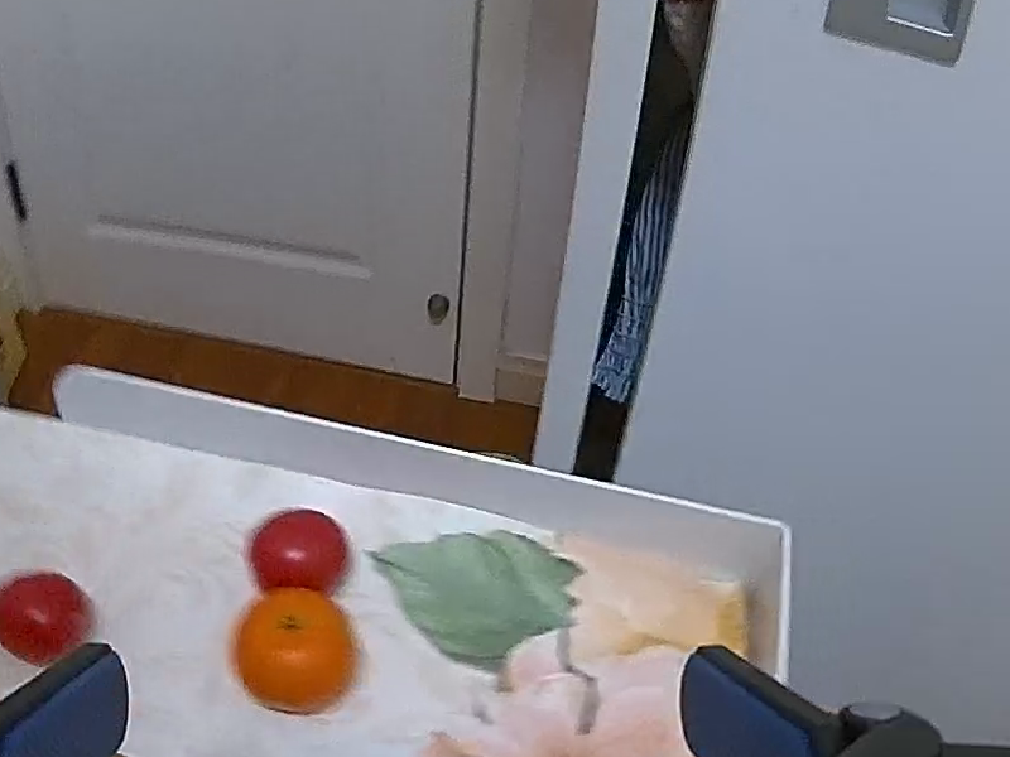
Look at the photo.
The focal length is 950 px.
- In a left-right flipped copy of this picture, which side would the green fabric leaf @ column 480, row 594 be on relative to the glossy red tomato @ column 297, row 549, left or right?
- Left
- Which way does the glossy red tomato @ column 297, row 549 slide in the picture if it's pulled toward the green fabric leaf @ column 480, row 594, left or right?
- Right
- Suppose the small orange fruit @ column 297, row 646 gets flicked horizontally so it crosses the whole picture before leaving. Does it go right or left?
- Right
